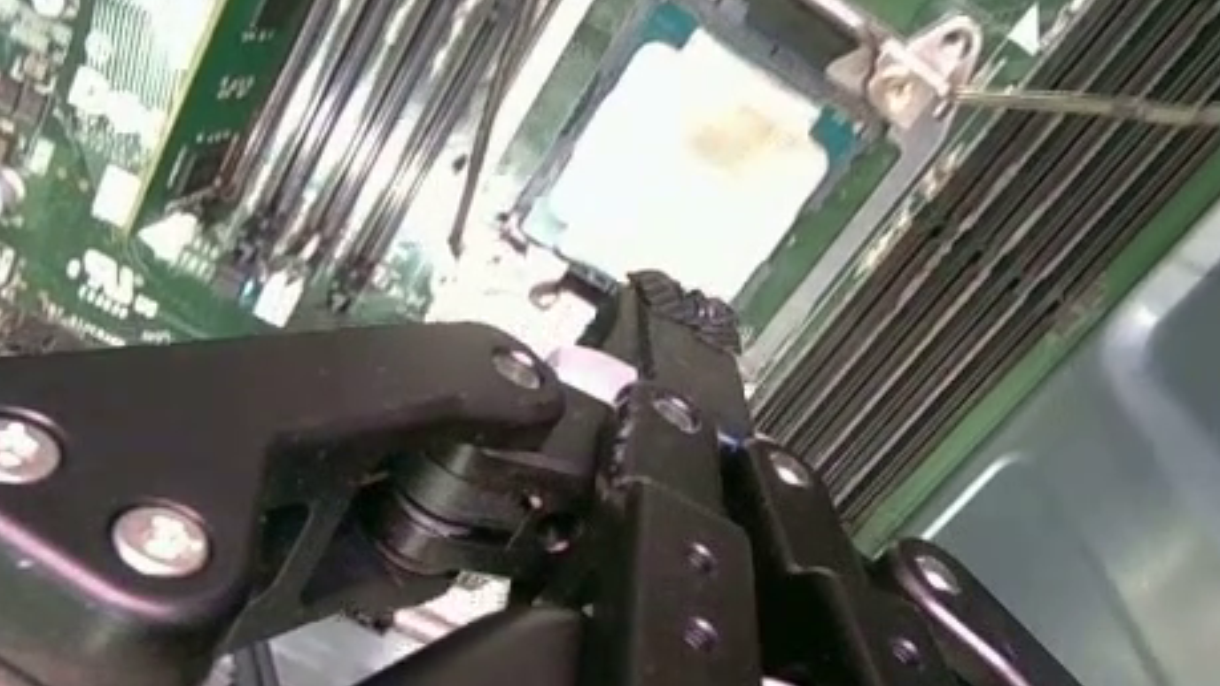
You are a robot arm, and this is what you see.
**Question:** What distance separates the green circuit board from the camera?
a. 75 cm
b. 40 cm
c. 21 cm
**Answer:** c

**Question:** Is the cpu small enough across to fit a 8.9 cm opening?
a. Yes
b. No
**Answer:** a

**Question:** how far away is the cpu at (676, 174) from the thin metal lever at (1099, 102)
a. 8 cm
b. 4 cm
**Answer:** a

**Question:** What's the distance from my viewpoint to the cpu?
a. 43 cm
b. 20 cm
c. 203 cm
d. 94 cm
**Answer:** b

